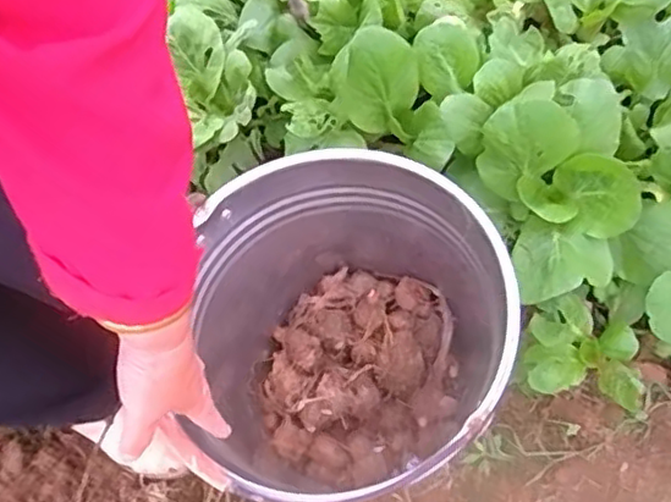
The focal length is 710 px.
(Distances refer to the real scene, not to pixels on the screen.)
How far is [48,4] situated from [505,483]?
2.357 feet

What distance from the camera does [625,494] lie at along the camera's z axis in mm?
799

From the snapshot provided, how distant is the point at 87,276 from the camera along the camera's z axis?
1.311ft

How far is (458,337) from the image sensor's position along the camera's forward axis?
34.44 inches

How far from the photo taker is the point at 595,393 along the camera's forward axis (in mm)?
844

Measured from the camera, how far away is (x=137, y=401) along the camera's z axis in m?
0.474

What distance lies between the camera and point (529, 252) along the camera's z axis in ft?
2.584

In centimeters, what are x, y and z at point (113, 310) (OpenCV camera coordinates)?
(-13.0, 3.5, 42.0)

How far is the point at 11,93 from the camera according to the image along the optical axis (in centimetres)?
29.9

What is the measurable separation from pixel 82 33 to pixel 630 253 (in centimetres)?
69.1

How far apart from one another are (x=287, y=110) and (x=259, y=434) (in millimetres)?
388

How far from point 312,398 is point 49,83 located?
54.3 centimetres

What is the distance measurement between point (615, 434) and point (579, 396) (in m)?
0.057

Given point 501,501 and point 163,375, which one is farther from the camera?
point 501,501

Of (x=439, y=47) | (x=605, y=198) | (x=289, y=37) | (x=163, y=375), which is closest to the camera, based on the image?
(x=163, y=375)

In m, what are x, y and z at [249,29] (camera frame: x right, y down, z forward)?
(-0.111, -0.289, 0.927)

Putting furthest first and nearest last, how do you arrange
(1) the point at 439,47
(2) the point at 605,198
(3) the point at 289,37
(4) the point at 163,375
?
1. (3) the point at 289,37
2. (1) the point at 439,47
3. (2) the point at 605,198
4. (4) the point at 163,375

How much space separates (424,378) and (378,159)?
27.9cm

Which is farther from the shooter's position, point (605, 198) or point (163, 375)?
point (605, 198)

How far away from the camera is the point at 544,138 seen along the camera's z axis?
2.453 feet

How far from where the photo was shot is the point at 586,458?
32.26 inches

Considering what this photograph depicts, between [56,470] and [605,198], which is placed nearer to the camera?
[605,198]

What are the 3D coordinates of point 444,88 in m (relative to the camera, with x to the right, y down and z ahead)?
(0.131, -0.196, 0.849)
